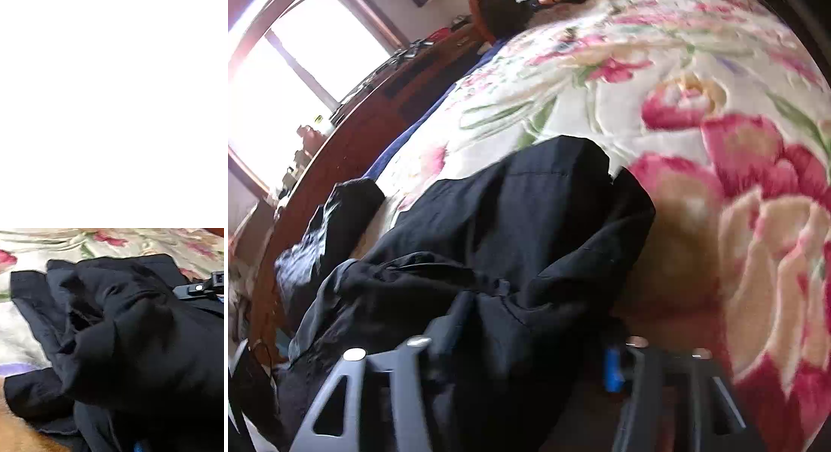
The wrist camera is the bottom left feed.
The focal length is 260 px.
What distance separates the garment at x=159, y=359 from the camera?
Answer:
Looks like 0.111 m.
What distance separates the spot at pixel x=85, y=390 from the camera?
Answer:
Looks like 0.099 m.
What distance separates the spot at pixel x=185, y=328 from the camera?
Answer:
Looks like 0.124 m.
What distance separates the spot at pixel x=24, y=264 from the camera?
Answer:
Looks like 0.354 m.
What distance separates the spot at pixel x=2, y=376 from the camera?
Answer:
Looks like 0.174 m.
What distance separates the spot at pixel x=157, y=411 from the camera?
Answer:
Looks like 0.109 m.
